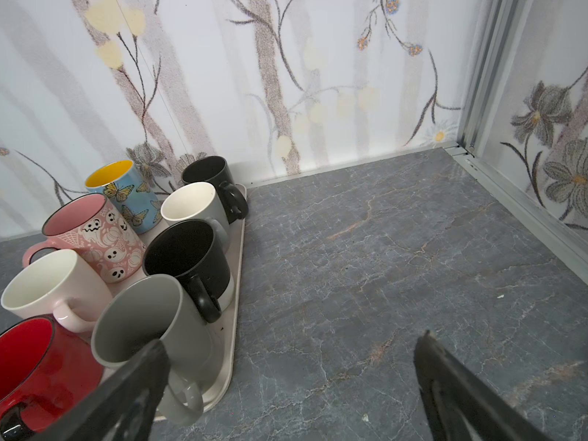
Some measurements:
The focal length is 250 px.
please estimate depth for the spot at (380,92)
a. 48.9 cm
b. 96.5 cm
a.
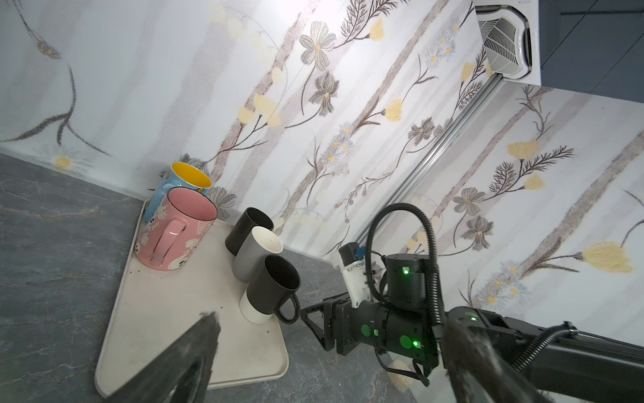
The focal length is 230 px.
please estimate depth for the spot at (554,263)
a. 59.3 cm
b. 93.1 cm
a.
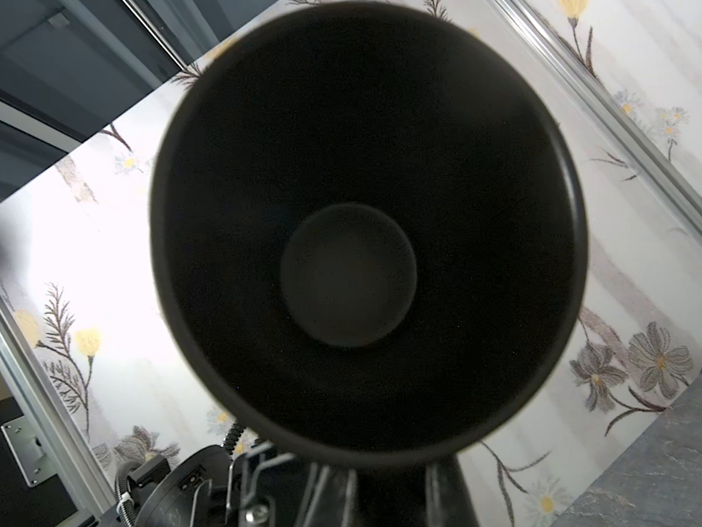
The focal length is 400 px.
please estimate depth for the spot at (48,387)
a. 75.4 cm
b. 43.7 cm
a.
